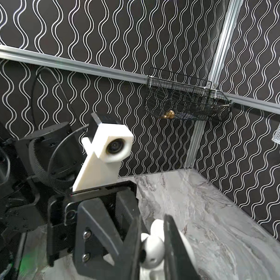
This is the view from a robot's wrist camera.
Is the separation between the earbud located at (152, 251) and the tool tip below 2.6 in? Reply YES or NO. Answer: YES
